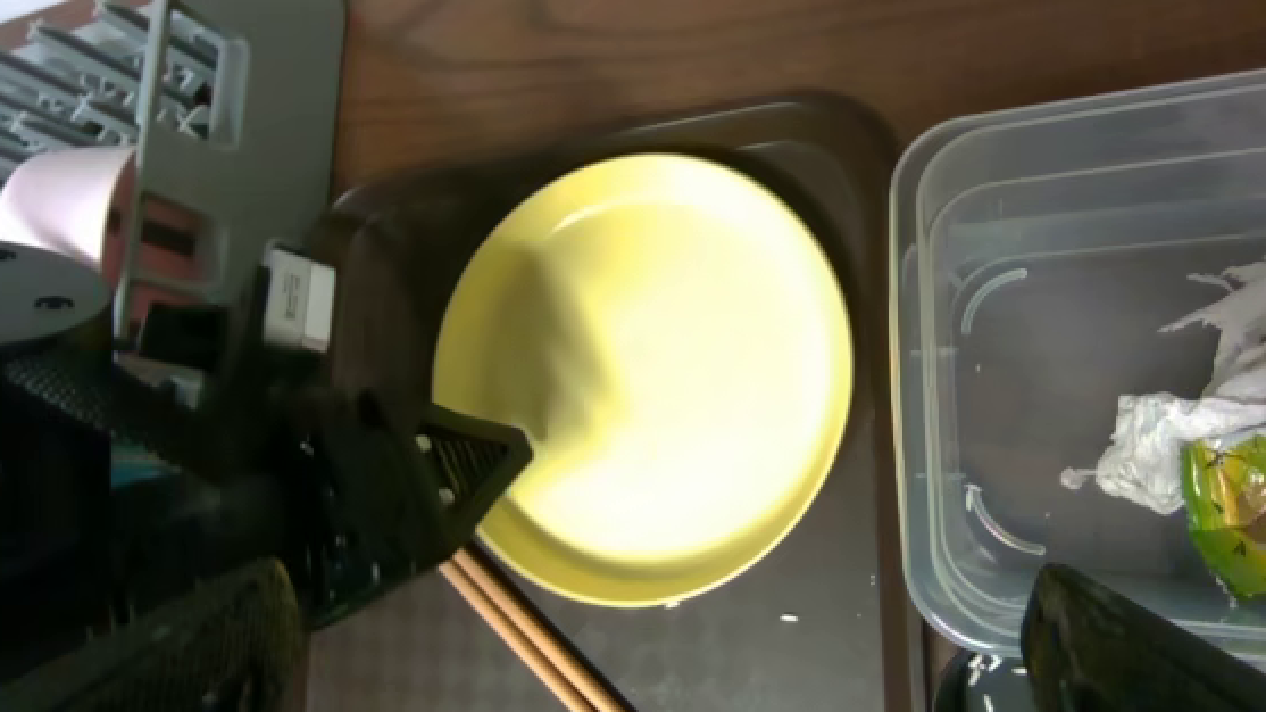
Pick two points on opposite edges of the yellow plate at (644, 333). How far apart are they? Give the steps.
True size ≈ 18.5 cm
Edges: (579, 172), (717, 584)
Apparent size = √((717 - 579)² + (584 - 172)²) = 434 px
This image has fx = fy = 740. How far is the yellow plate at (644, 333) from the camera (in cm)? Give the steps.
Distance from the camera = focal length · true size / apparent size = 740 · 18.5 / 434 = 31.5 cm
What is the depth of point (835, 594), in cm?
27.5
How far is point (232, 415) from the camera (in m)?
0.23
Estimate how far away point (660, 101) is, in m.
0.34
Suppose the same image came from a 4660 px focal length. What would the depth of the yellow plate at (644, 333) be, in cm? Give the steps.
Distance from the camera = focal length · true size / apparent size = 4660 · 18.5 / 434 = 198.6 cm
